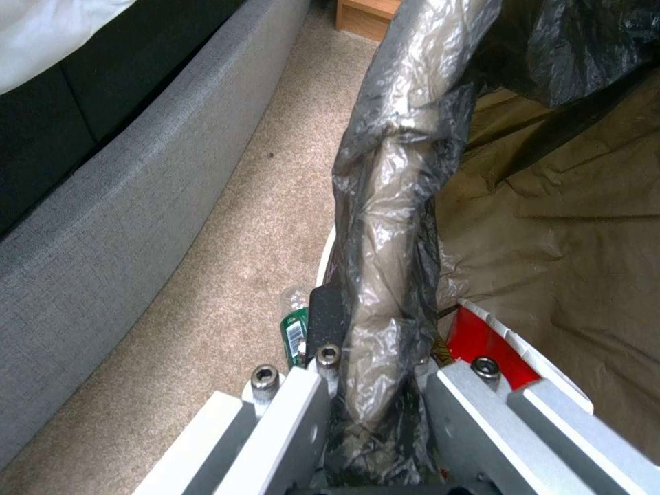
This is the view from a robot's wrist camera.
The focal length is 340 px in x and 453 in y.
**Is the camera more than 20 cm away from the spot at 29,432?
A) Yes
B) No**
A) Yes

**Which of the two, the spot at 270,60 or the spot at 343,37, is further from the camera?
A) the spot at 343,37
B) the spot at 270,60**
A) the spot at 343,37

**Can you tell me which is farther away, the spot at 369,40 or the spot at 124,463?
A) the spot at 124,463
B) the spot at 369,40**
B) the spot at 369,40

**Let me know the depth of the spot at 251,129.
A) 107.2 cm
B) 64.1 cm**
B) 64.1 cm

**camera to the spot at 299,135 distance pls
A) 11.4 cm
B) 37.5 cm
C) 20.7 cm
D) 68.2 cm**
D) 68.2 cm

